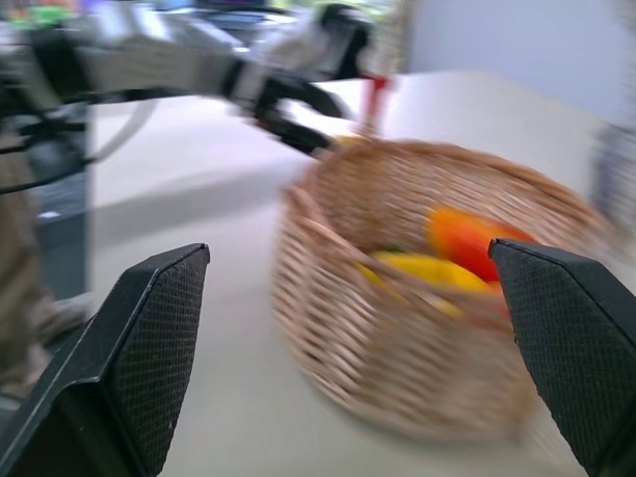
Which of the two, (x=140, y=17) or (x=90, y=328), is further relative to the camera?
(x=140, y=17)

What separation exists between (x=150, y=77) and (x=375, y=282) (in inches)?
10.23

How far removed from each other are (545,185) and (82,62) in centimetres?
33.9

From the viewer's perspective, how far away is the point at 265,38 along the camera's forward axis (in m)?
0.377

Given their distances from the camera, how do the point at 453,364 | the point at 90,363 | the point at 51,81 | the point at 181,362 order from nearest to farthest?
the point at 90,363, the point at 181,362, the point at 453,364, the point at 51,81

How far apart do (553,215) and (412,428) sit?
170 millimetres

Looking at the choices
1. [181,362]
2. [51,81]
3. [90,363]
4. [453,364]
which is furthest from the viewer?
[51,81]

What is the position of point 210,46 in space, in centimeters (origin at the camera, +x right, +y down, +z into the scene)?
(-8.7, -15.6, 32.9)

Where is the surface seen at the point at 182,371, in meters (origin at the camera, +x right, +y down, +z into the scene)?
(-0.027, 0.026, 0.080)

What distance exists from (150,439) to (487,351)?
0.152m

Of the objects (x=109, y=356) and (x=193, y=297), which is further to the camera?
(x=193, y=297)

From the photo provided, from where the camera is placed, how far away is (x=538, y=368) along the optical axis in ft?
0.271

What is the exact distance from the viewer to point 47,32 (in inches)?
11.29

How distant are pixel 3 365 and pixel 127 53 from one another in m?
0.861

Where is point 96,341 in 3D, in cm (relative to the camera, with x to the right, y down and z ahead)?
(-3.3, 1.5, 6.0)

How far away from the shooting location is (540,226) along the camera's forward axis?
0.282 meters

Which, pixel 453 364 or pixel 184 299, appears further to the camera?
pixel 453 364

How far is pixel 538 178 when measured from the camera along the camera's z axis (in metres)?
0.274

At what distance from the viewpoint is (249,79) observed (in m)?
0.347

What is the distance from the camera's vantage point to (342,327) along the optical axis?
0.199 m

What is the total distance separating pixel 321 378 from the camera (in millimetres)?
224

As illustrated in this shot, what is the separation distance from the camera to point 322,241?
0.654ft

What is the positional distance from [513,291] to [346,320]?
0.110 m
